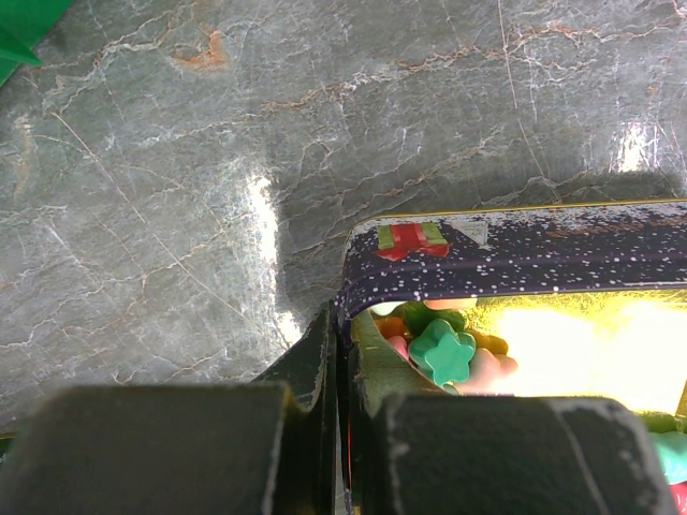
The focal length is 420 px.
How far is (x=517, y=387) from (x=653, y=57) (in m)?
0.138

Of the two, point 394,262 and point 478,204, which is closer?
point 394,262

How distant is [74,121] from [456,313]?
16.1 centimetres

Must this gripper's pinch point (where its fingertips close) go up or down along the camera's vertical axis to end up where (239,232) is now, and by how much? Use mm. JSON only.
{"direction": "up", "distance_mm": 29}

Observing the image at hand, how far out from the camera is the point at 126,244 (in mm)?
162

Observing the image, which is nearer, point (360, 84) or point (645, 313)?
point (360, 84)

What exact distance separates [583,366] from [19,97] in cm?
24.4

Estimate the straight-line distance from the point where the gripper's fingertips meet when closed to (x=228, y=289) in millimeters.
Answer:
52

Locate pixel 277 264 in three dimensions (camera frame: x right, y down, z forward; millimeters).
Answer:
(-29, 2, 168)

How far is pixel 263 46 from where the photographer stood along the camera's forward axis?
0.478 feet

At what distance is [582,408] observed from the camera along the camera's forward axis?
1.29 inches

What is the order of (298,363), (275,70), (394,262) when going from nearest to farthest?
(298,363)
(394,262)
(275,70)

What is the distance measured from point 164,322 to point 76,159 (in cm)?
7.0

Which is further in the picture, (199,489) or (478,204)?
(478,204)

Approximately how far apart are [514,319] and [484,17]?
0.115 m

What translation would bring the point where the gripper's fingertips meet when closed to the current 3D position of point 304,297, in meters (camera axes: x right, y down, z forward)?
(-0.017, -0.003, 0.024)

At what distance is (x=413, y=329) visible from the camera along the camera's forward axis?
171 mm

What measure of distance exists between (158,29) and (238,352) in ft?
0.410

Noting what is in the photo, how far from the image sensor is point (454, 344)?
0.518 feet

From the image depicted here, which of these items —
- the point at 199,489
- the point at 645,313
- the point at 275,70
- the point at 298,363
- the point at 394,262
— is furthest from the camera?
the point at 645,313

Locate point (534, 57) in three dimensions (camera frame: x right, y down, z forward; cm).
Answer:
(6.7, -7.4, 15.2)

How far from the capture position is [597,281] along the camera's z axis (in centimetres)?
10.1

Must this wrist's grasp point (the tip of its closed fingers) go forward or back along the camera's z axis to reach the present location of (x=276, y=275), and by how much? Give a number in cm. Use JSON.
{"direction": "forward", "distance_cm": 2.0}

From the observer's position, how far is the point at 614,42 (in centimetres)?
15.2

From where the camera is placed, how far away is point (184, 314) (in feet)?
0.565

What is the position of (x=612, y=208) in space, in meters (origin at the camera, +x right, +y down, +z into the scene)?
(0.091, -0.017, 0.144)

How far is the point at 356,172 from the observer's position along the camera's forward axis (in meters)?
0.160
